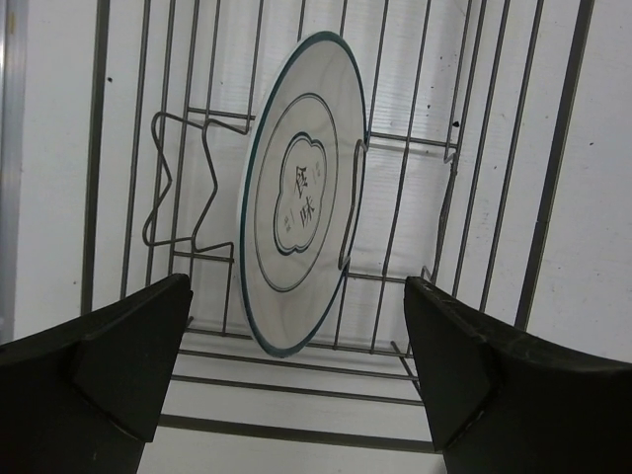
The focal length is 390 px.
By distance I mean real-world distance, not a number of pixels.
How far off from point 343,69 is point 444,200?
0.150 m

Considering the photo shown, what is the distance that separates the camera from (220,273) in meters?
0.323

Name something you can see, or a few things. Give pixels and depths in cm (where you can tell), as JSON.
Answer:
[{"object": "rack wires", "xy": [469, 198]}, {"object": "plate", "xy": [297, 198], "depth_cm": 22.5}]

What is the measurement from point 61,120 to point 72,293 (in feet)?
0.461

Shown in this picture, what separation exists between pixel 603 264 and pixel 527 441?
13.65 inches

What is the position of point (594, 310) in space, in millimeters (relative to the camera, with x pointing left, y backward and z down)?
(-254, -340, 62)

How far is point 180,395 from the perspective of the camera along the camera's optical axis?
336 millimetres

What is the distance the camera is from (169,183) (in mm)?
312

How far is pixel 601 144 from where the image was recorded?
1.052 ft

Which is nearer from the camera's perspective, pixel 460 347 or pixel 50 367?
pixel 50 367

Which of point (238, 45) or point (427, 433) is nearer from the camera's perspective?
point (238, 45)

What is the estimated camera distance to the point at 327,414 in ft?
1.126

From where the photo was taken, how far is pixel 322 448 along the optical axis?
13.66 inches

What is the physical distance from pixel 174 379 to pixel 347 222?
0.200m

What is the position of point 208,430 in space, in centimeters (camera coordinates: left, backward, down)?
(5.8, -22.5, 11.0)

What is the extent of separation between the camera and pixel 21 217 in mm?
314

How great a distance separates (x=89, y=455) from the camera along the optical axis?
0.279 ft

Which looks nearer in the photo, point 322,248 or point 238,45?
point 322,248
